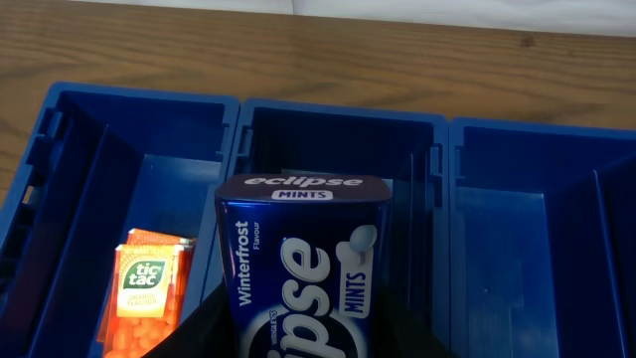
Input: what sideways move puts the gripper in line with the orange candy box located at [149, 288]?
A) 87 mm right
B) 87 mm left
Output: B
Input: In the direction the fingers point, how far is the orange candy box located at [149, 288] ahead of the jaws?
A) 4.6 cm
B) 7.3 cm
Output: A
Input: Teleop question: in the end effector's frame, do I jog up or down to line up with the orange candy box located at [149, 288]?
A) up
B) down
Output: B
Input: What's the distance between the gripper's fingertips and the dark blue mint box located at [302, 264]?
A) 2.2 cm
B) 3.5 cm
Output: B
